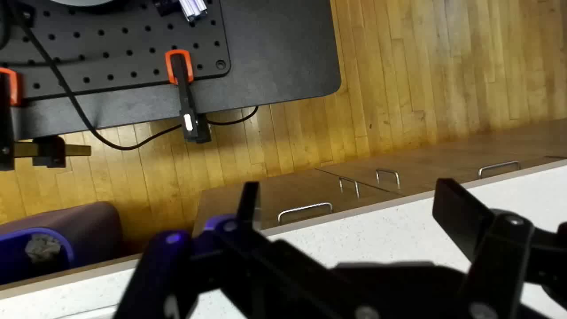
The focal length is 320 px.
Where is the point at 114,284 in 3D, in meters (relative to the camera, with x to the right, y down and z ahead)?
(-0.225, 0.167, 0.422)

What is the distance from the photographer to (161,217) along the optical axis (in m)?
1.24

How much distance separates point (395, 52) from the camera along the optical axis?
1380 mm

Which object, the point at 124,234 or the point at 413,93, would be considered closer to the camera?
the point at 124,234

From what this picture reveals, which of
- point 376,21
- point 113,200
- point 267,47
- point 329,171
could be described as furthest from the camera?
point 376,21

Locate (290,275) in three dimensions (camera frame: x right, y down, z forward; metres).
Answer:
(0.001, 0.031, 0.083)

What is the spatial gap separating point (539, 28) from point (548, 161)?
127.6cm

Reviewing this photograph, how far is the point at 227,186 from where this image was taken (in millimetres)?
1237

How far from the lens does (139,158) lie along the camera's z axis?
121.5cm

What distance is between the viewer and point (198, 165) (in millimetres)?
1258

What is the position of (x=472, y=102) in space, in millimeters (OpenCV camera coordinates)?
(847, -244, 1471)

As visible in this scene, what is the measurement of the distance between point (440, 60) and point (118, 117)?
1386mm

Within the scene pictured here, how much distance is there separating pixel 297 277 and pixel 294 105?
125.3 centimetres

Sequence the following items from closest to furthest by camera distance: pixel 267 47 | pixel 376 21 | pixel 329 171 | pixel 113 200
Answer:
pixel 267 47 < pixel 329 171 < pixel 113 200 < pixel 376 21

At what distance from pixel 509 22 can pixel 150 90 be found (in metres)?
1.68

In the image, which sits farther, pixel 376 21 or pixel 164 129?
pixel 376 21

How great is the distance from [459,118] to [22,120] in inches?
60.46

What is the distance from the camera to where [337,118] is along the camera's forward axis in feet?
4.42

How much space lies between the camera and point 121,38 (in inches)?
17.01

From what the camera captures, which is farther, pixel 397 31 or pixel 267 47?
pixel 397 31

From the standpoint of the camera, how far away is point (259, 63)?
480 millimetres

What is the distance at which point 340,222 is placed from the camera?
0.48 metres

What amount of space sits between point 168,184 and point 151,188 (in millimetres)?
62
